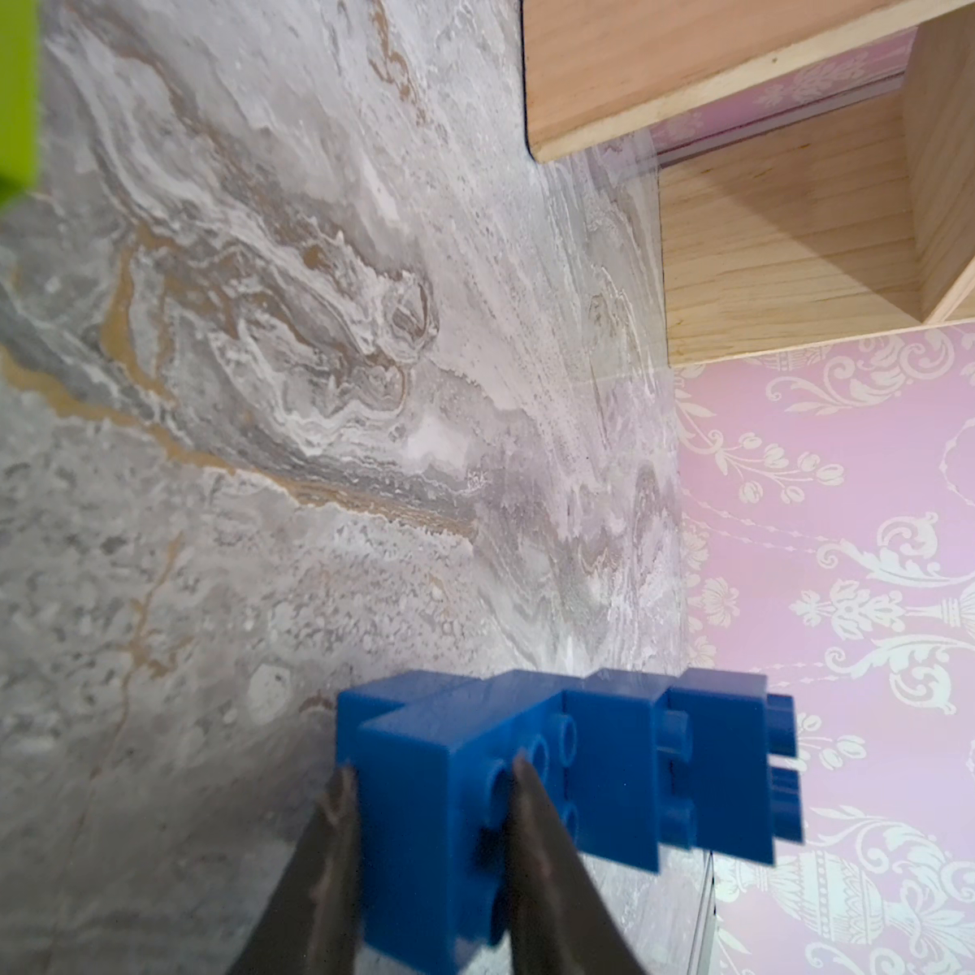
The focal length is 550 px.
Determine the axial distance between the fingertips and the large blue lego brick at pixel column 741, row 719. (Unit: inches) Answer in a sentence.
Along where the gripper points, the separation between its tips and the large blue lego brick at pixel column 741, row 719 is 0.8 in.

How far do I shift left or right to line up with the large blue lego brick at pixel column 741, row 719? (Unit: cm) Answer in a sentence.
The left-right offset of the large blue lego brick at pixel column 741, row 719 with respect to the end effector is 6.6 cm to the right.

